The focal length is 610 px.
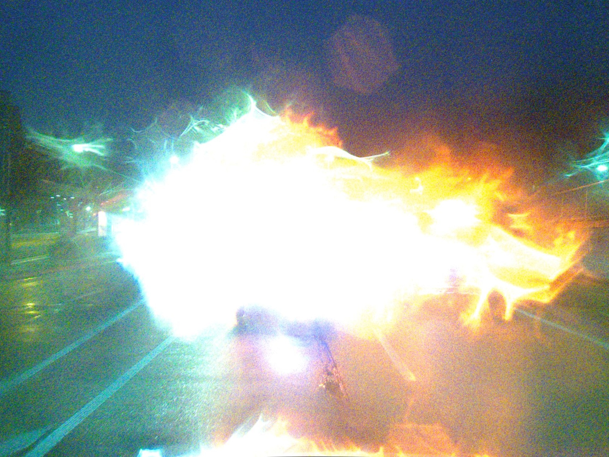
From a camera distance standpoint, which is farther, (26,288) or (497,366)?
(26,288)

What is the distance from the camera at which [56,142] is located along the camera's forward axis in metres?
37.9

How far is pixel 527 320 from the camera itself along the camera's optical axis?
33.0 ft

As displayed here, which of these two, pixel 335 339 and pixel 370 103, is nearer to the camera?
pixel 335 339

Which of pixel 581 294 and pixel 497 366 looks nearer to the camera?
pixel 497 366

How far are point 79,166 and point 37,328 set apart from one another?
1021 inches

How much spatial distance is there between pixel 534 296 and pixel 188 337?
7.38 metres

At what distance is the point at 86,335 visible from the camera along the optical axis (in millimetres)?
8321

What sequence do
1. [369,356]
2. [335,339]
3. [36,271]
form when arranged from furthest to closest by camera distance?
[36,271] > [335,339] > [369,356]

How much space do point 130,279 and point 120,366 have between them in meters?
11.2

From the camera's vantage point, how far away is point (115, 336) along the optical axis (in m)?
8.34

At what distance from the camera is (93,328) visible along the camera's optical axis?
8673 mm

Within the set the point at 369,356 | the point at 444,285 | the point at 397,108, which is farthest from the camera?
the point at 397,108

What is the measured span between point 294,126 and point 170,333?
47.6m

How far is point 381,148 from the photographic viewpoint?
55094 mm

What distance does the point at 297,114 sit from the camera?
2157 inches

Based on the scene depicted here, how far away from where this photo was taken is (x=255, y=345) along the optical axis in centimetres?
941

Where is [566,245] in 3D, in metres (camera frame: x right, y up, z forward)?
(8.18, -0.50, 19.01)

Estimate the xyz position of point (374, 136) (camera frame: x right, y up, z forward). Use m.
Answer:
(6.30, 7.87, 55.04)

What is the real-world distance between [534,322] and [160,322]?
19.4 feet

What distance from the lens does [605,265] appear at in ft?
51.5

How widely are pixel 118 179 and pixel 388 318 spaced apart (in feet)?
121

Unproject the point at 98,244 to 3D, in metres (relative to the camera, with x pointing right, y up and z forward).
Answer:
(-9.96, -0.73, 29.86)
